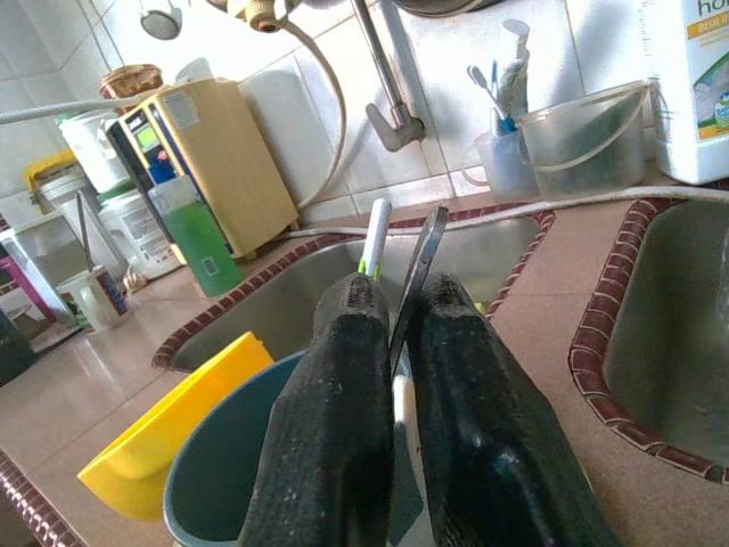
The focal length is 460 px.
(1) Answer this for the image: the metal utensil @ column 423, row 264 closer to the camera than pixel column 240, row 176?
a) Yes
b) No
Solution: a)
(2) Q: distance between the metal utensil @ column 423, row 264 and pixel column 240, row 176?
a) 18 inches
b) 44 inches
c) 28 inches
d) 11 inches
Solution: c)
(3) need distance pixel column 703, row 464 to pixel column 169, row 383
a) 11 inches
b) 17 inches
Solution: b)
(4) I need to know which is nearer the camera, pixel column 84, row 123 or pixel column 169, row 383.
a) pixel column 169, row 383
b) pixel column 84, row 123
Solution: a)
